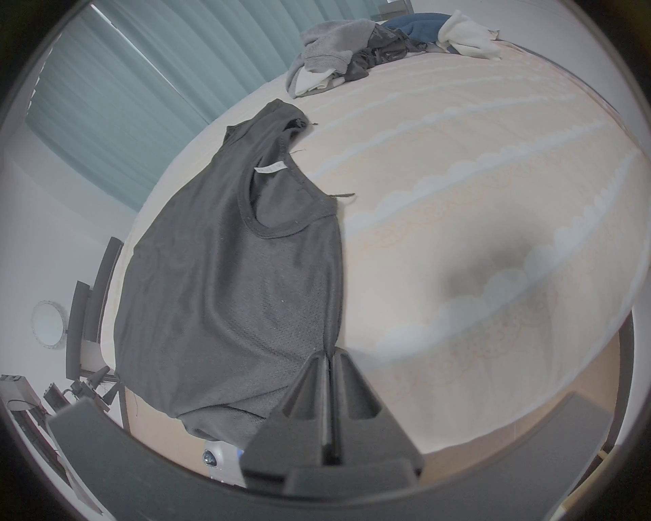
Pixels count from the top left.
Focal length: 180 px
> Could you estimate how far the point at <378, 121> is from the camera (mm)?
about 144 mm
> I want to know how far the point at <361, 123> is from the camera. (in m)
about 0.153 m
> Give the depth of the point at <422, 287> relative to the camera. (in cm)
about 7.9 cm
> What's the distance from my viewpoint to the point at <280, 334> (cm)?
about 9.6 cm
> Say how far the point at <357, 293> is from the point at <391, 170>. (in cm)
about 9.1 cm
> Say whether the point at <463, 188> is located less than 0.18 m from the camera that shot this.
yep
